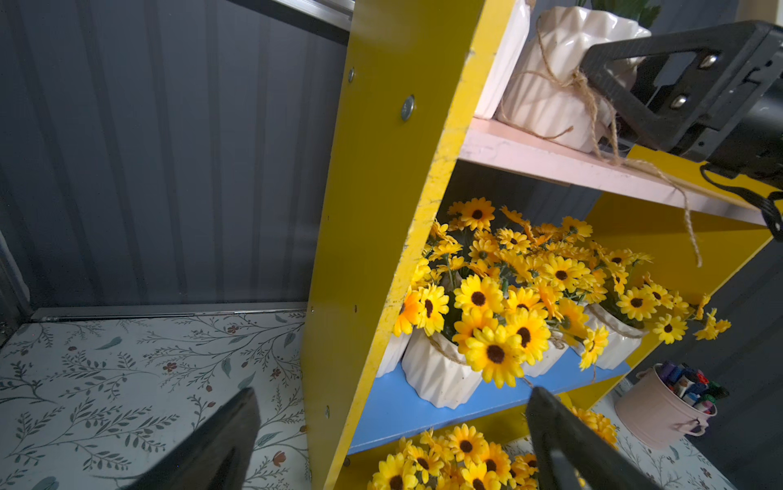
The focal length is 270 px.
Tell me if the gripper is on the right or left side of the twine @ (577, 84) as shown in the photo. left
Consider the blue board @ (395, 415). Is the twine to its right or its left in the image? right
Is the sunflower pot @ (441, 376) to the left of the parallel jaws? no
